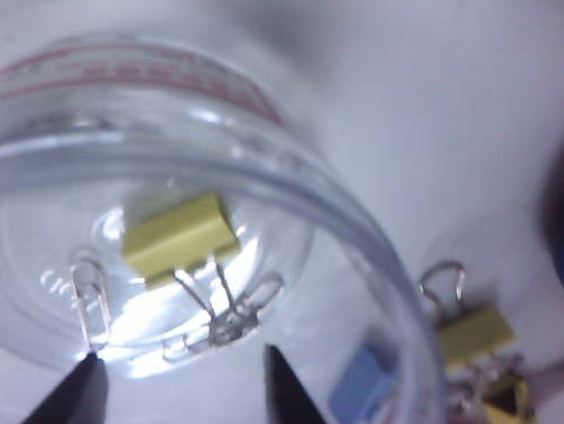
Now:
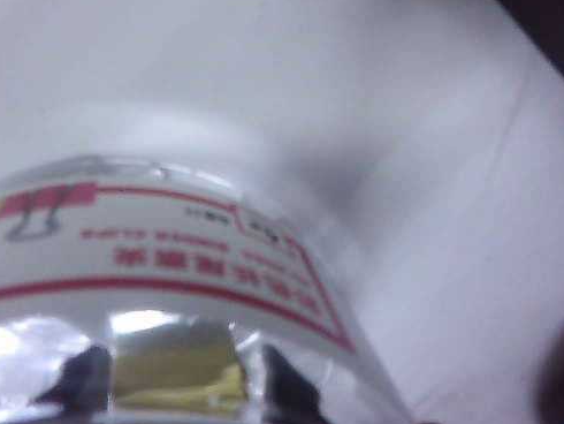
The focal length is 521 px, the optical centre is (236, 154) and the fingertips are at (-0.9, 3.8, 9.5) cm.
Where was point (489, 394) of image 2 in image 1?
[499, 225]
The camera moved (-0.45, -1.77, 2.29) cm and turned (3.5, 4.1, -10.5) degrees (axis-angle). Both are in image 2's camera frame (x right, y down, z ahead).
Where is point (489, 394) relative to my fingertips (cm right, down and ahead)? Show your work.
Match in image 1: (499, 225)
Lens distortion: small
Without the rotation = (499, 225) rotated by (-3.5, -4.1, 10.5) degrees = (437, 298)
Shift in y = 298 - 394 = -96 px
Pixels from centre = 298 - 154 = 144 px
Depth = (focal length × move down - pixels from centre × move ahead) / shift = (521 × (-1.77) - 144 × 2.29) / (-96) = (-922.17 - 329.76) / (-96) = -1251.93 / (-96) = 13.0 cm
Right of the camera = (x - centre x) × depth / focal length = (489 - 236) × 13.0 / 521 = 6.3 cm
Down from the camera = (y - centre y) × depth / focal length = (394 - 154) × 13.0 / 521 = 6.0 cm
From the fingertips = (right, down, depth) - fingertips = (6.3, 6.0, 13.0) - (-0.9, 3.8, 9.5) = (7.2, 2.2, 3.5) cm
Between the fingers? no
